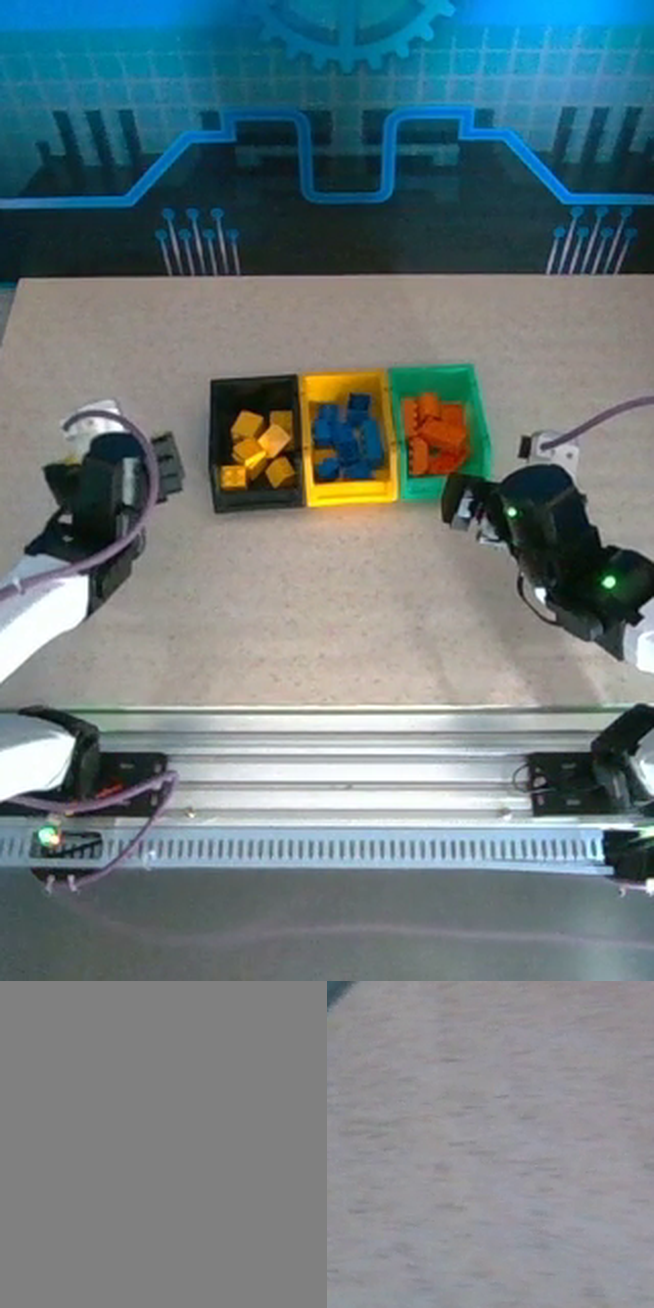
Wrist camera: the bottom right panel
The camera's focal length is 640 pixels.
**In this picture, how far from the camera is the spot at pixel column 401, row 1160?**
~33.0 centimetres

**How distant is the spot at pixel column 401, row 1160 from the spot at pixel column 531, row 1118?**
~7.0 centimetres

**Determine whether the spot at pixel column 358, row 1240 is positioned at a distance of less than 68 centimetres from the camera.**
yes

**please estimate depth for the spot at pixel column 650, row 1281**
~26.2 centimetres

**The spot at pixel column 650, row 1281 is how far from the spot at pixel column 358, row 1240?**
~13.2 centimetres

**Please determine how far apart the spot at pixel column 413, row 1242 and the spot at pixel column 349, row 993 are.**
~20.6 centimetres

